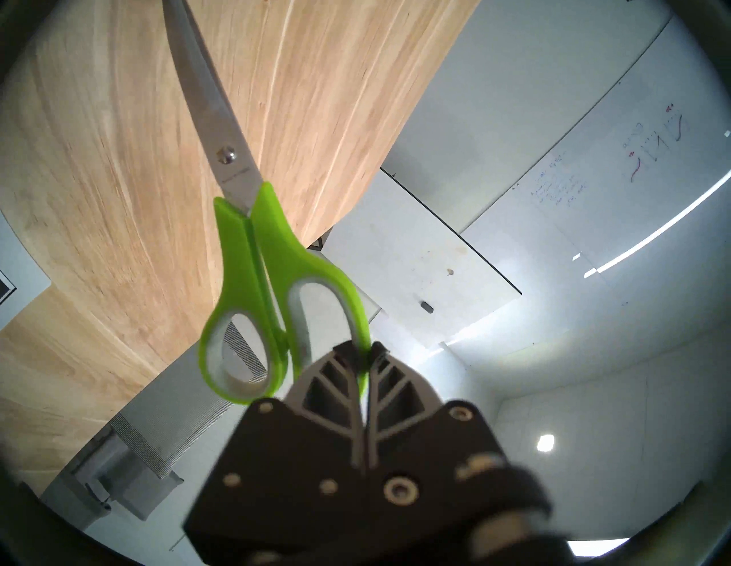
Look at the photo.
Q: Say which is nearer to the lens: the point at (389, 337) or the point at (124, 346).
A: The point at (124, 346).
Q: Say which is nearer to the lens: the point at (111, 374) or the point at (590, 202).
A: The point at (111, 374).
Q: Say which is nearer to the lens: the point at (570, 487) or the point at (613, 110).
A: The point at (613, 110).
